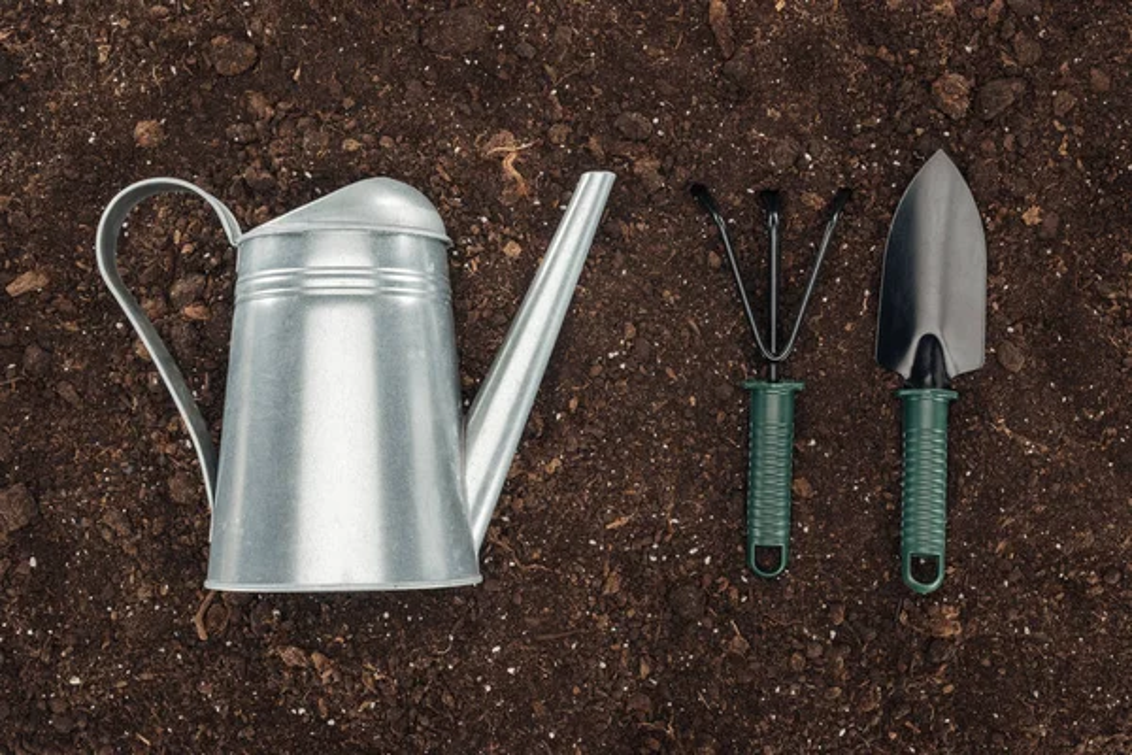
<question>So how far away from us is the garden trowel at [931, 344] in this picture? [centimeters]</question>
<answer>114.2 cm</answer>
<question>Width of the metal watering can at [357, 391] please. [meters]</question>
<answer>0.242 m</answer>
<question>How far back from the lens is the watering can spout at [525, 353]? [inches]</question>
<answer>41.8 in</answer>
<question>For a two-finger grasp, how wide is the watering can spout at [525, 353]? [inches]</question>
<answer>1.1 in</answer>
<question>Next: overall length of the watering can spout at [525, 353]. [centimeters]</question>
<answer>22.2 cm</answer>
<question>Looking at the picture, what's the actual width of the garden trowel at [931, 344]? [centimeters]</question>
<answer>6.4 cm</answer>
